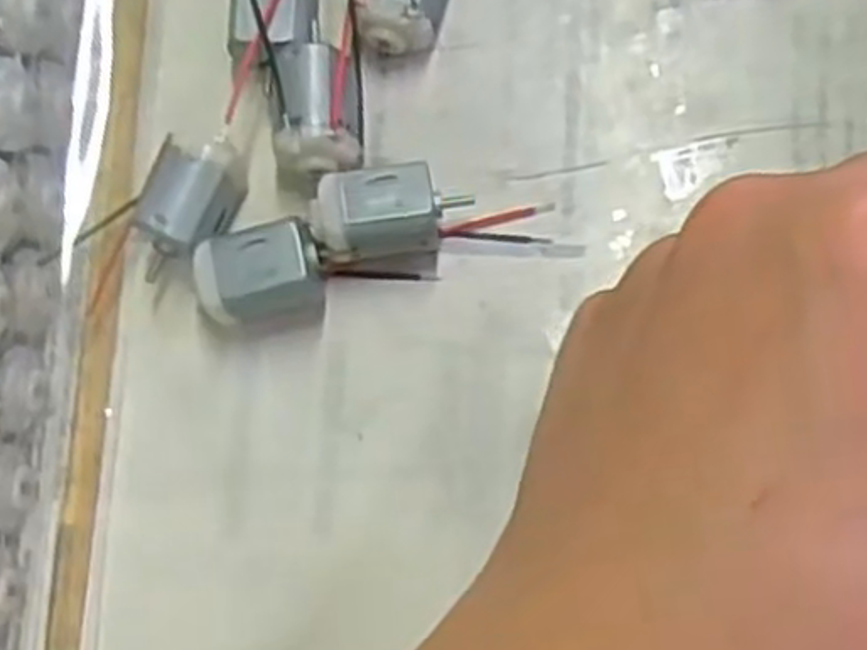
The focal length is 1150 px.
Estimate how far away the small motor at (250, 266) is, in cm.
25.7
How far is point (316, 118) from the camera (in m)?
0.252
